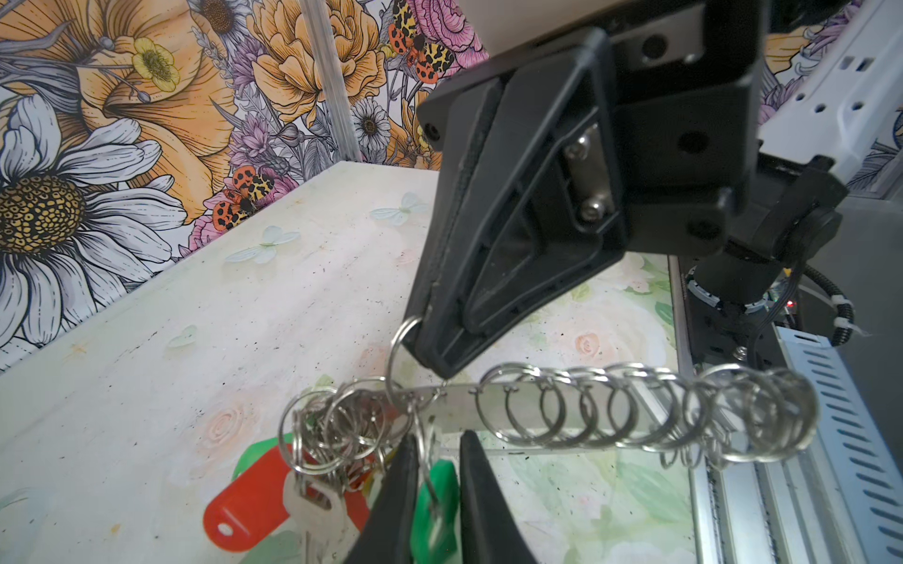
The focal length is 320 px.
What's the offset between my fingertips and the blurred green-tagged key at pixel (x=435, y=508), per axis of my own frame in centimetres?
0.0 cm to the left, then 0.1 cm down, then 1.4 cm back.
